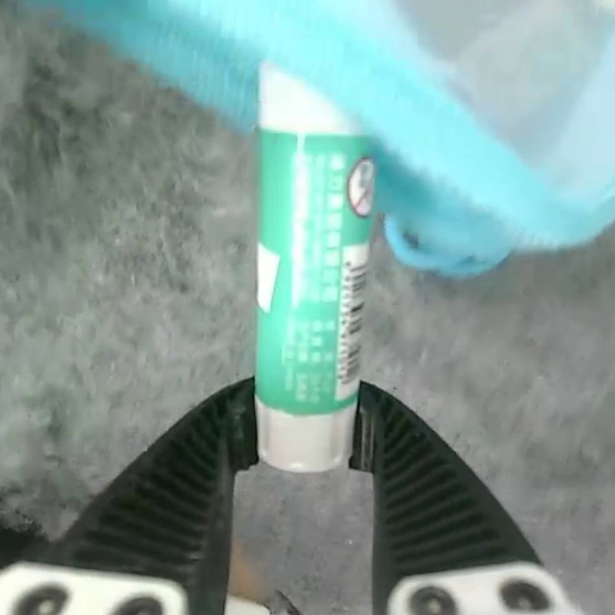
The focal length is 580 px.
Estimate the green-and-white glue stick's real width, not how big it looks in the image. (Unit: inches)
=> 0.8 inches
